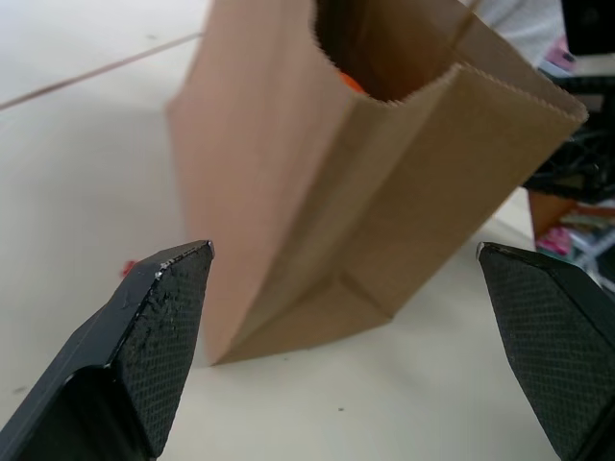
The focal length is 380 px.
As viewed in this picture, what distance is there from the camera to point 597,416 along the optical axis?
0.06 meters

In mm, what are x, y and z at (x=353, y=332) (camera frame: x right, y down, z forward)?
(25, 56, 208)

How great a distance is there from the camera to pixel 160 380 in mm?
68

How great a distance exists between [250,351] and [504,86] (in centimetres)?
14.2

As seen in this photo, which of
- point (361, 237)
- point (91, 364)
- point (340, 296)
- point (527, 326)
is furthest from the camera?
point (340, 296)

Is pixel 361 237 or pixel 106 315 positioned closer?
pixel 106 315

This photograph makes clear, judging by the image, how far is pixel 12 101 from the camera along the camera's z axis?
230 mm

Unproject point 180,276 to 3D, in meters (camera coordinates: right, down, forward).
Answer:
(-0.026, 0.009, 0.078)

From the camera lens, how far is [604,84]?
171mm

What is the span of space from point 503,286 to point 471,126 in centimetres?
5.0

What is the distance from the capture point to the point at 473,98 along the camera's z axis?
0.10 meters

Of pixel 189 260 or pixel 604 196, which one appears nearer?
pixel 189 260

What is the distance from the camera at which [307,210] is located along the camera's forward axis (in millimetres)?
107

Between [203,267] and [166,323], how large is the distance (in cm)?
2.4

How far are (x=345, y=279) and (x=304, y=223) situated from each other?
0.06m

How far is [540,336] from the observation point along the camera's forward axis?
74 mm

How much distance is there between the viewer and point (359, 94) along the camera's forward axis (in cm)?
8.6

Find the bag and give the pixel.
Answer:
(366, 182)
